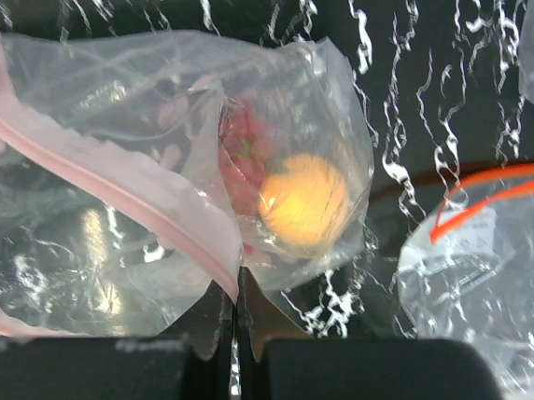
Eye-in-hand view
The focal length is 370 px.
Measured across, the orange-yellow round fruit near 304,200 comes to 0.085 m.
